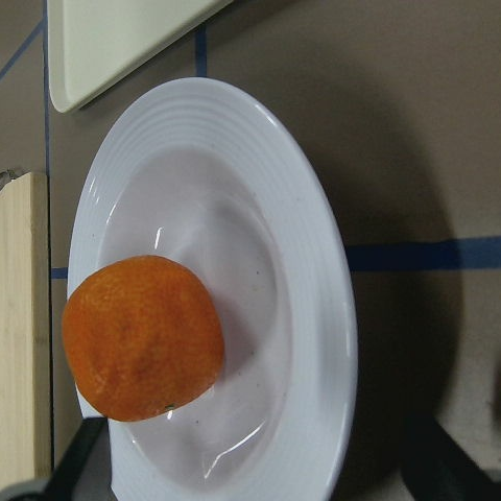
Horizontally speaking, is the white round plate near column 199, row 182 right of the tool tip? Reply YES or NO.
NO
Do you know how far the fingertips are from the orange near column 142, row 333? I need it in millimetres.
63 millimetres
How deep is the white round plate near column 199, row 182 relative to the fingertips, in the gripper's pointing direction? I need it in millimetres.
79 millimetres
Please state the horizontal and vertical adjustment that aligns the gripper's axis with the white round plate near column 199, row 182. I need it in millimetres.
21 millimetres left, 85 millimetres up
